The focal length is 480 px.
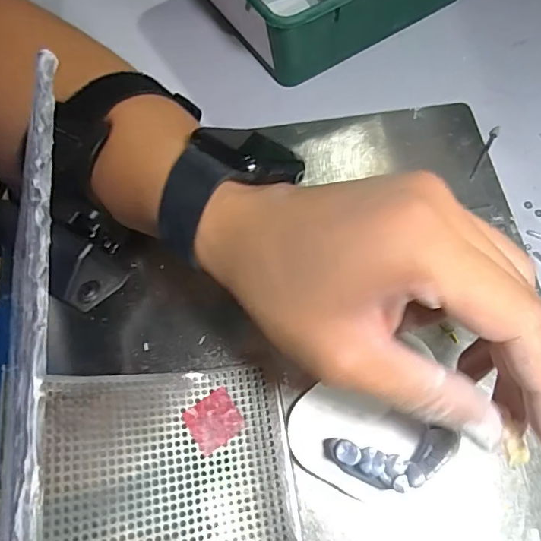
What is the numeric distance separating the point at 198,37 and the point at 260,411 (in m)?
0.267

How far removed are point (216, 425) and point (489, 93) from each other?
26.6 centimetres

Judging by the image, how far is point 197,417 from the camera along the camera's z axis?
225mm

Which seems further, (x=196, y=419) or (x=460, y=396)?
(x=196, y=419)

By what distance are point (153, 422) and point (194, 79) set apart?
235mm

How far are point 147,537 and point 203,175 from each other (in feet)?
0.482

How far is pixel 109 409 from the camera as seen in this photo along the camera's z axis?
0.689ft

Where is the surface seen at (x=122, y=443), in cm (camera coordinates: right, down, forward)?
(-6.1, 7.2, 20.8)

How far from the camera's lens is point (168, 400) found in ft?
0.735

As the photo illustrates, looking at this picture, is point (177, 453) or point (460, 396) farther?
point (177, 453)

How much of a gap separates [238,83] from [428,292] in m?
0.242

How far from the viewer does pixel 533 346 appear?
135 mm

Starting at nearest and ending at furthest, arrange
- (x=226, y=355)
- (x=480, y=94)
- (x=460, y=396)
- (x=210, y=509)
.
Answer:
1. (x=460, y=396)
2. (x=210, y=509)
3. (x=226, y=355)
4. (x=480, y=94)

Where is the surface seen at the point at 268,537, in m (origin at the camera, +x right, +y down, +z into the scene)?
(0.000, 0.117, 0.212)

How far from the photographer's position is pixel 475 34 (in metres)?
0.319

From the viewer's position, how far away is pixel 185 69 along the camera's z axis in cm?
34.5

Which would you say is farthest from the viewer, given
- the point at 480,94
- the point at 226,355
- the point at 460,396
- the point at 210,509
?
the point at 480,94

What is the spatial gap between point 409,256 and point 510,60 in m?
0.257

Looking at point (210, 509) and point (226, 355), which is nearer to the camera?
point (210, 509)

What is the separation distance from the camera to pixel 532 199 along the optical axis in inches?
10.77

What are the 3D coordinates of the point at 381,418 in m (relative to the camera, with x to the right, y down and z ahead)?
(0.054, 0.070, 0.224)

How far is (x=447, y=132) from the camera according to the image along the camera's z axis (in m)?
0.297

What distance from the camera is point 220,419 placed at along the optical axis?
8.97 inches
